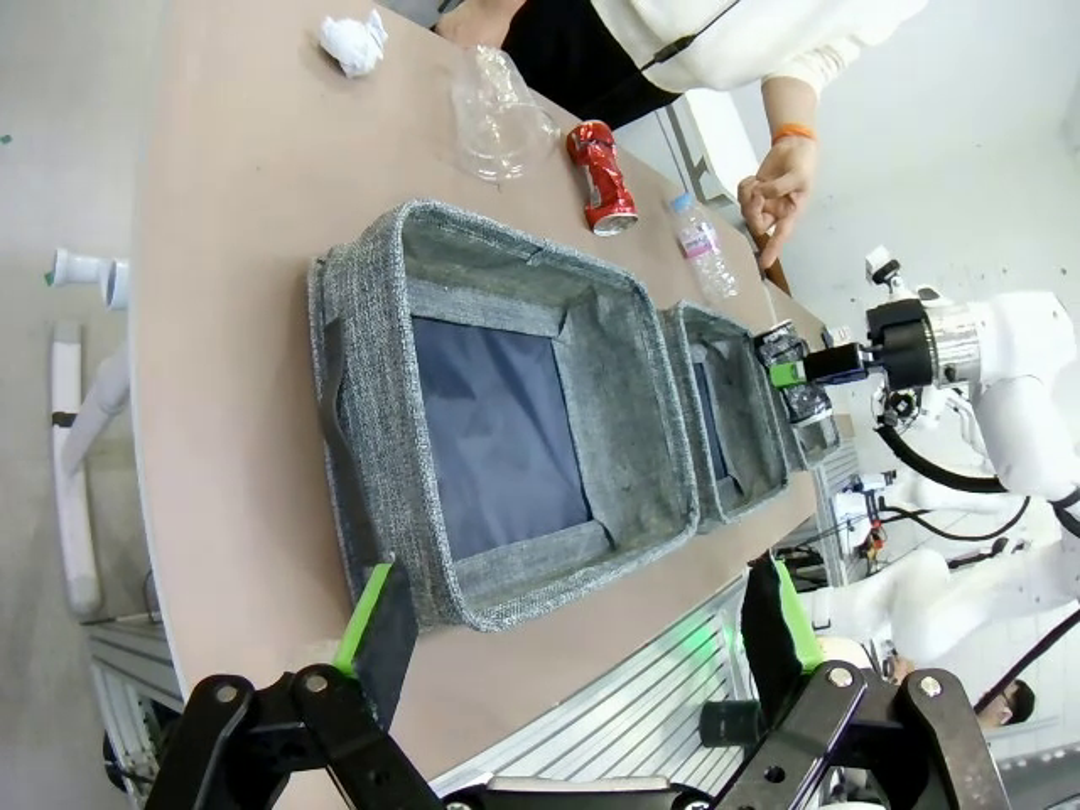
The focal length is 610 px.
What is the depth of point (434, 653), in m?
0.35
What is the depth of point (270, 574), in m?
0.28
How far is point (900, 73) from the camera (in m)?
2.73
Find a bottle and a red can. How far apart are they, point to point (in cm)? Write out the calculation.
Bottle: pixel (699, 240), depth ≈ 85.6 cm
Red can: pixel (591, 142), depth ≈ 63.4 cm
Offset in the image plane ≈ 18.2 cm
Depth offset = 85.6 − 63.4 = 22.2 cm
Distance = √(offset in the image plane² + depth offset²) = √(18.2² + 22.2²) = 28.7 cm
